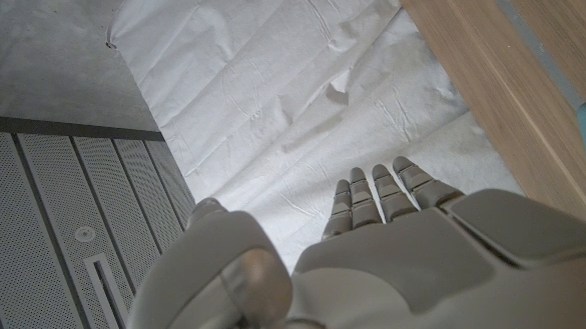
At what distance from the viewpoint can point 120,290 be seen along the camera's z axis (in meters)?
1.102

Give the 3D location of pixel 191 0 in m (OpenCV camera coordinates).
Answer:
(-0.353, -0.530, 0.820)

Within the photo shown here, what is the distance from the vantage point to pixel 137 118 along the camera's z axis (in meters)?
1.569

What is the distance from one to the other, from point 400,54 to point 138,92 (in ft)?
4.724

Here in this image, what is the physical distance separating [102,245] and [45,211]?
257mm

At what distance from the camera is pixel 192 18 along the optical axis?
2.703ft

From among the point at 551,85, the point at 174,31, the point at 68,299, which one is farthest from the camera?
the point at 68,299

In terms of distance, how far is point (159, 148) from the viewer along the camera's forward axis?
174.4 centimetres

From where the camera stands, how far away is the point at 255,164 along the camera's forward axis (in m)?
0.728

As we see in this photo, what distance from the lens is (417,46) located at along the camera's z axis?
0.572m

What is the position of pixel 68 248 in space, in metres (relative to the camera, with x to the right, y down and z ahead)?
(-1.003, 0.350, 1.043)

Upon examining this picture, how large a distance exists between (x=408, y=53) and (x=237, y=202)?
25.76 inches

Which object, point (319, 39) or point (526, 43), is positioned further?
point (319, 39)

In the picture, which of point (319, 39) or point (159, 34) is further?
point (159, 34)

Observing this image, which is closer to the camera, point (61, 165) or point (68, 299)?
point (68, 299)

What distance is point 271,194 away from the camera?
724mm

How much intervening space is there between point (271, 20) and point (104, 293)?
4.240 feet

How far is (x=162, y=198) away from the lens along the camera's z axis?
1538 mm

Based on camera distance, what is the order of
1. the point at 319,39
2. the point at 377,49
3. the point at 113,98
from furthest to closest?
the point at 113,98 → the point at 319,39 → the point at 377,49

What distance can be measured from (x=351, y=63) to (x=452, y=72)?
0.810 feet

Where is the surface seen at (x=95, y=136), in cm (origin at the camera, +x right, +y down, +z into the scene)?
(-117.0, -15.0, 139.6)

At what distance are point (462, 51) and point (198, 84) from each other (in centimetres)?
78.5

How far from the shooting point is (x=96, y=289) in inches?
40.80
